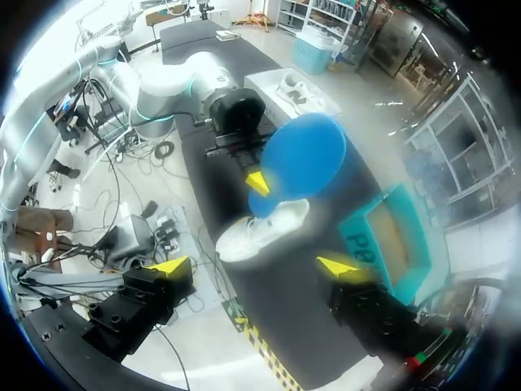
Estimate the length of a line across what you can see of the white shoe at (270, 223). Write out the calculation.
True span ≈ 28.0 cm
Opposite edges: (219, 255), (307, 200)
Span in the image = √((307 − 219)² + (255 − 200)²) = 104 px
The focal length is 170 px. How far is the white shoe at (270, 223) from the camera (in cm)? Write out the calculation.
Depth = focal length × true span ÷ span in the image = 170 × 28.0 ÷ 104 = 45.8 cm
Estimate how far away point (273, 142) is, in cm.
19.4
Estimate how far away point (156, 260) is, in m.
1.028
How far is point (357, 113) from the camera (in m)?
1.900
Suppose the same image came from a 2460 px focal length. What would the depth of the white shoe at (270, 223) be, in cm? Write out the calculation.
Depth = focal length × true span ÷ span in the image = 2460 × 28.0 ÷ 104 = 662.3 cm
